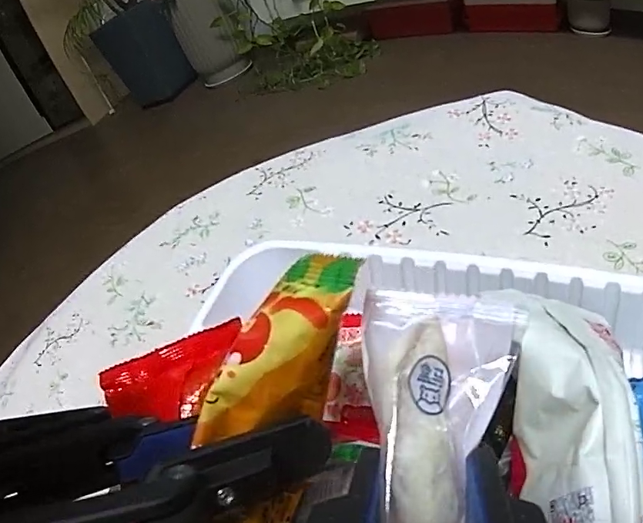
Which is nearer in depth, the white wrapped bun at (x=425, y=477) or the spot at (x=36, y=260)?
Of the white wrapped bun at (x=425, y=477) and the spot at (x=36, y=260), nearest the camera position is the white wrapped bun at (x=425, y=477).
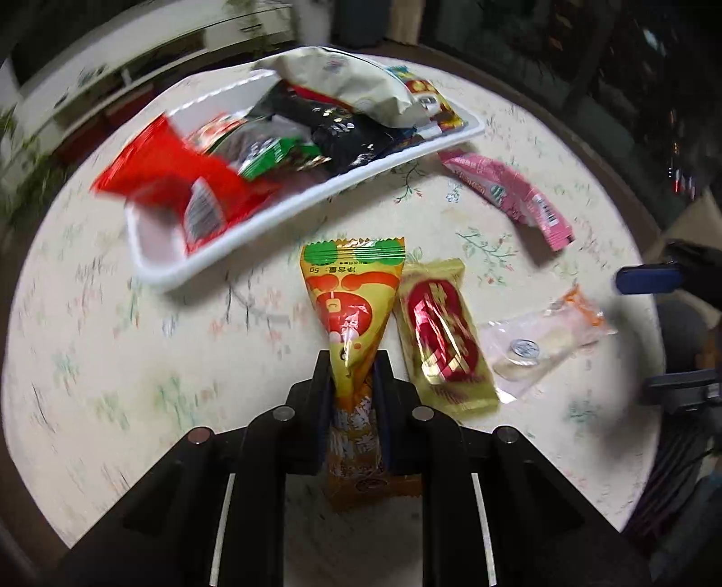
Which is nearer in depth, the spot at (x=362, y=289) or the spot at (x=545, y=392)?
Of the spot at (x=362, y=289) and the spot at (x=545, y=392), nearest the camera position is the spot at (x=362, y=289).
